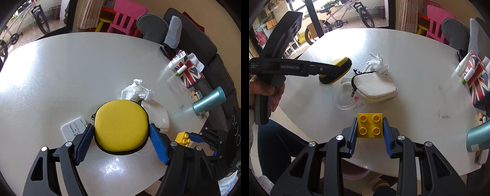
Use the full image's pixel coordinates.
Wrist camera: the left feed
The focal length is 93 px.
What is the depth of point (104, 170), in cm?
12.9
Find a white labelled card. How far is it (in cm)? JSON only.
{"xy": [72, 129], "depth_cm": 13.4}
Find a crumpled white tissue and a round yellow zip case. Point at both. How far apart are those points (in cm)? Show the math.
Crumpled white tissue: pixel (137, 90), depth ≈ 18.9 cm
Round yellow zip case: pixel (120, 127), depth ≈ 10.9 cm
Difference across the image ≈ 6.5 cm
Depth difference = 18.9 − 10.9 = 8.0 cm
Straight-line distance = √(difference across the image² + depth difference²) = √(6.5² + 8.0²) = 10.3 cm
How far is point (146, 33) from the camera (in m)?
0.527
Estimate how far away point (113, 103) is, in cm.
12.7
